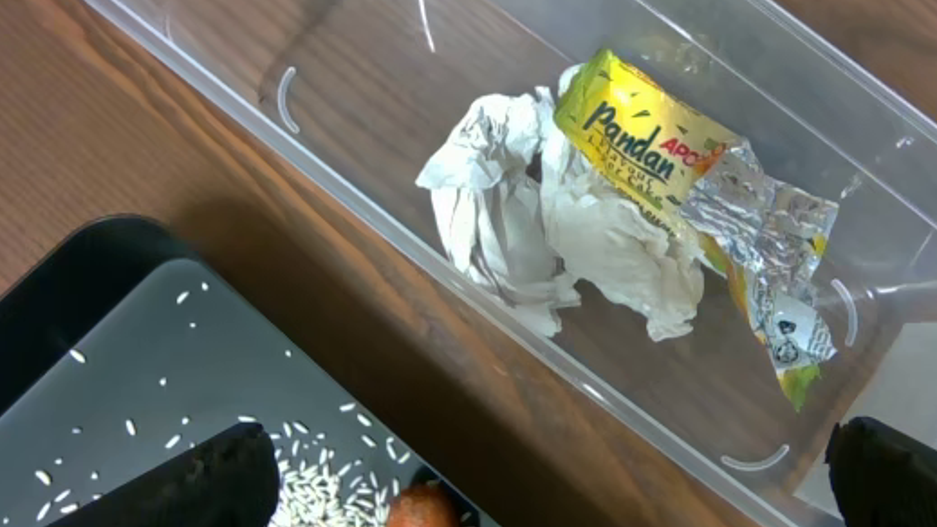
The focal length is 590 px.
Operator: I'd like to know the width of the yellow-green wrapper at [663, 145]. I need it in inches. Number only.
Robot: 2.5
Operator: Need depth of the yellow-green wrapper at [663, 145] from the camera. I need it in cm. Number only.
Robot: 23.9
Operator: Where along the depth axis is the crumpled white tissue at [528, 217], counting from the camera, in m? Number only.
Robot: 0.239
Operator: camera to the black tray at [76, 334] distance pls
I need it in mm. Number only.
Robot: 233
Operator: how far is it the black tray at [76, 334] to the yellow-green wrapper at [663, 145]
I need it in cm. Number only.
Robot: 24.9
